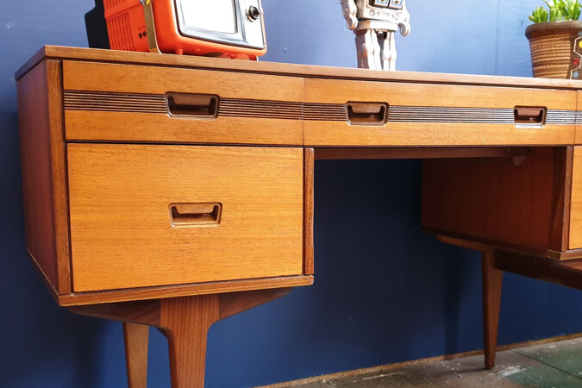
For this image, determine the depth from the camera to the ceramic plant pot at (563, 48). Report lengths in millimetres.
approx. 2281 millimetres
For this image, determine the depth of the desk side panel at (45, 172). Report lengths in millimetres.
approx. 1707 millimetres
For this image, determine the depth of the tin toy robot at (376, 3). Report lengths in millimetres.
approx. 2108 millimetres
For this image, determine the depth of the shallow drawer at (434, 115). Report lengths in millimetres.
approx. 1930 millimetres
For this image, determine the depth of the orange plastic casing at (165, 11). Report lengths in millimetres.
approx. 1762 millimetres
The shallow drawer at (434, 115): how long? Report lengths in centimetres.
approx. 48.7 centimetres
